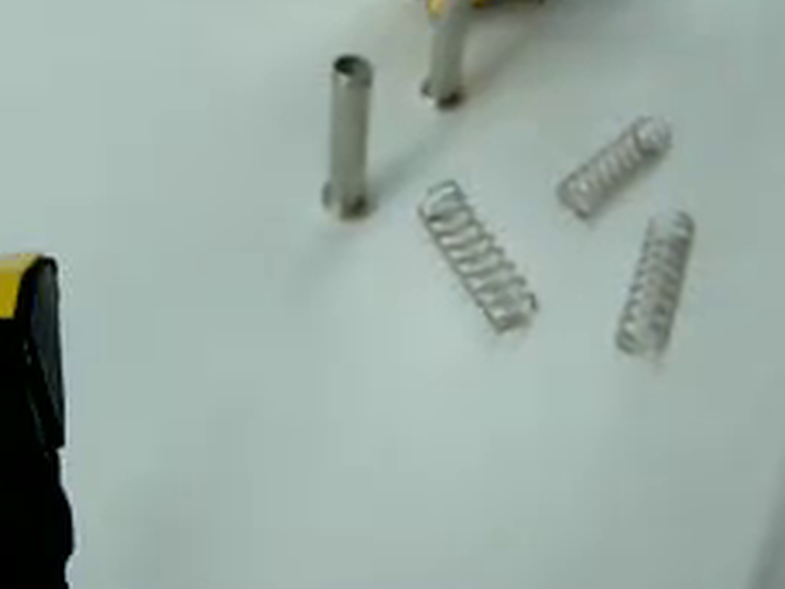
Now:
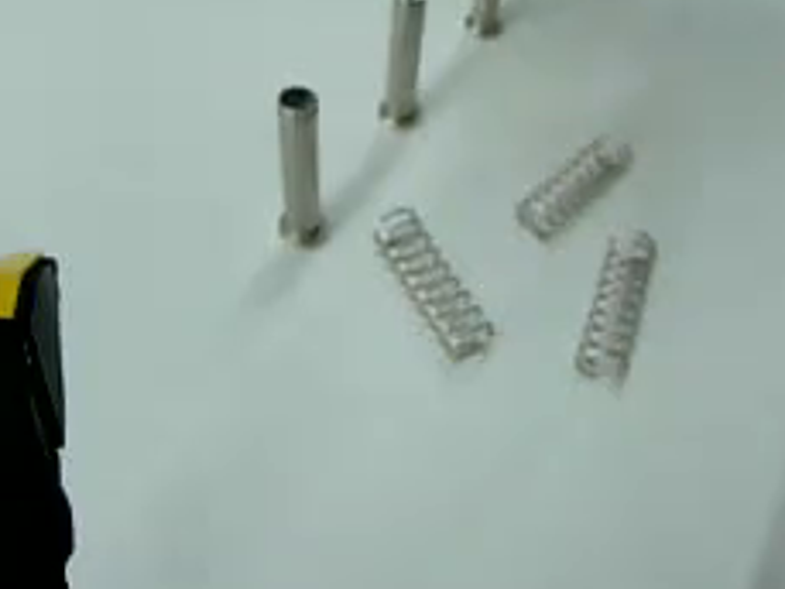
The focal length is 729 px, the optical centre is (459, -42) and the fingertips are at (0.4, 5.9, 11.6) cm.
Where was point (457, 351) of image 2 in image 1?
[499, 323]
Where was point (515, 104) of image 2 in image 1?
[557, 88]
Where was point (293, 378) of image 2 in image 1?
[332, 348]
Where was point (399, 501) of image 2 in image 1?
[436, 472]
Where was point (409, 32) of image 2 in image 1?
[455, 15]
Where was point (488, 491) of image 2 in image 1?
[526, 462]
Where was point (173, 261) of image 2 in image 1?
[210, 233]
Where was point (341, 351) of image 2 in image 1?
[377, 325]
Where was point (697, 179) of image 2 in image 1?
[736, 164]
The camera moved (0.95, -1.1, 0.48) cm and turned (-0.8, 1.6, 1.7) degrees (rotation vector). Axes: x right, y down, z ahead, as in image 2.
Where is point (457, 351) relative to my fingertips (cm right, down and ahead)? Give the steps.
In image 1: (499, 323)
Lens distortion: too large to triangulate
Depth by eye ≈ 19.0 cm
Right of the camera ≈ -0.1 cm
Down from the camera ≈ 11.5 cm
From the fingertips = (right, down, depth) − fingertips = (-0.1, 11.5, 19.0) − (0.4, 5.9, 11.6) = (-0.5, 5.6, 7.4) cm
If I closed now, would that point be between the fingertips? no
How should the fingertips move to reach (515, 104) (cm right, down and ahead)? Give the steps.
In image 1: (557, 88)
Lens distortion: small
Without the rotation = (557, 88) rotated by (0.8, -1.6, -1.7) degrees = (540, 74)
Disparity in y = 74 − 104 = -30 px
Pixels from centre = 74 − (-42) = 116 px
Depth = (focal length × move down − pixels from centre × move ahead) ÷ disparity = (729 × (-1.1) − 116 × 0.48) ÷ (-30) = (-801.9 − 55.68) ÷ (-30) = -857.58 ÷ (-30) = 28.6 cm
Right of the camera = (x − centre x) × depth ÷ focal length = (515 − 459) × 28.6 ÷ 729 = 2.2 cm
Down from the camera = (y − centre y) × depth ÷ focal length = (104 − (-42)) × 28.6 ÷ 729 = 5.7 cm
From the fingertips = (right, down, depth) − fingertips = (2.2, 5.7, 28.6) − (0.4, 5.9, 11.6) = (1.8, -0.2, 17.0) cm
If I closed now, would that point be between the fingertips? no
